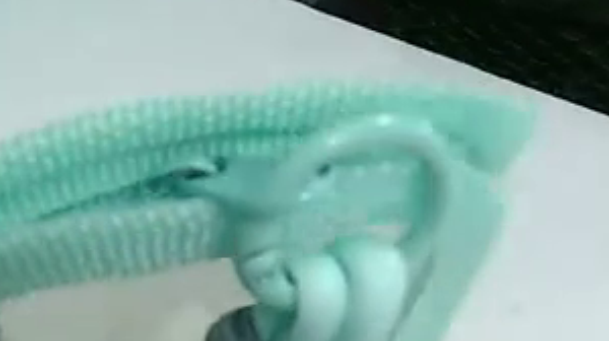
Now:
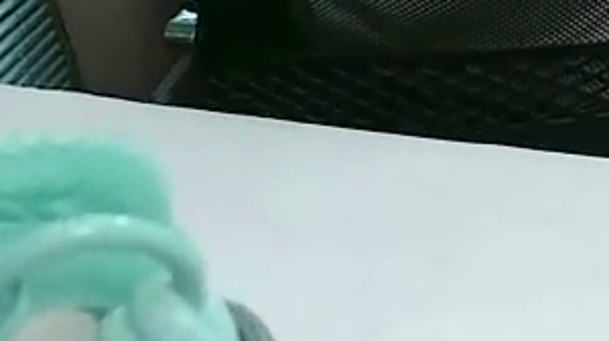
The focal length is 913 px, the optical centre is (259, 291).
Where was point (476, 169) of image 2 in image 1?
out of view
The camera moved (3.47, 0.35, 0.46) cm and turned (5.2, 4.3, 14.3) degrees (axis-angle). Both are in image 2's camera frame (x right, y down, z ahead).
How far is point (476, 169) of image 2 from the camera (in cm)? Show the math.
In image 1: out of view, so can't triangulate
Estimated depth ≈ 43.4 cm
